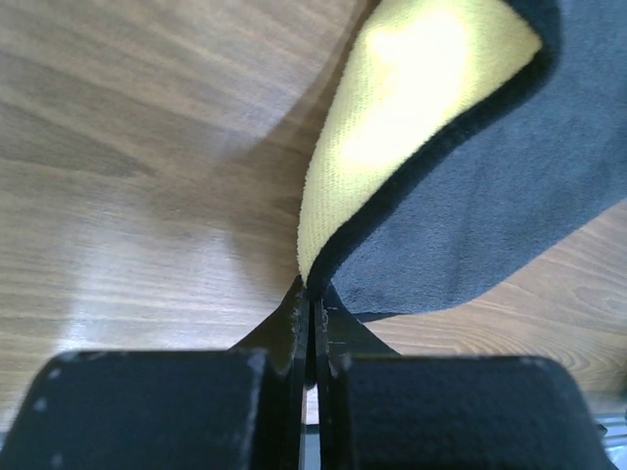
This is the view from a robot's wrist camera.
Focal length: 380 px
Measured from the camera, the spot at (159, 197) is 14 centimeters away.
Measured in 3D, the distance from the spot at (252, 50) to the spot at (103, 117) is 6 centimeters.
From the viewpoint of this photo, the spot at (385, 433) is 3 centimeters away.
